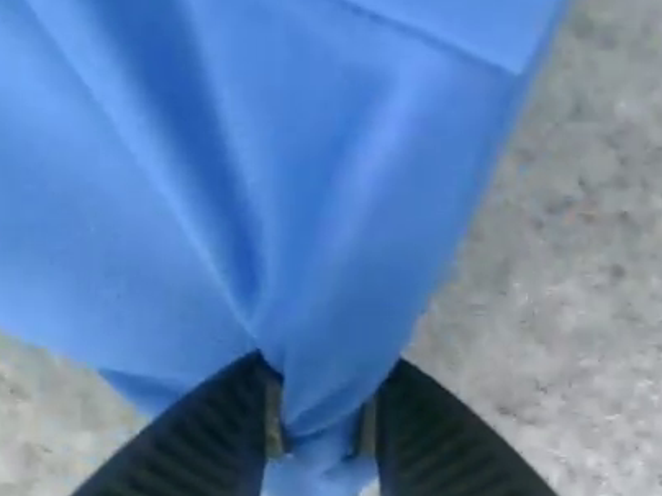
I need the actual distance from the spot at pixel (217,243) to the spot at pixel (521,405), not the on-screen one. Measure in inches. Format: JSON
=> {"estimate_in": 3}
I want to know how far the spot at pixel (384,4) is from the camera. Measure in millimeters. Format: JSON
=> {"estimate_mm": 110}
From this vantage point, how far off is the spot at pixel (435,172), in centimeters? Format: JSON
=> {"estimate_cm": 12}
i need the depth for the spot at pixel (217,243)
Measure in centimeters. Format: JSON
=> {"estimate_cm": 13}
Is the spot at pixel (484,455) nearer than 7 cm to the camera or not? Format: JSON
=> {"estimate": false}
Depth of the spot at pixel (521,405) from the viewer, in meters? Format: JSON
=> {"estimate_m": 0.15}
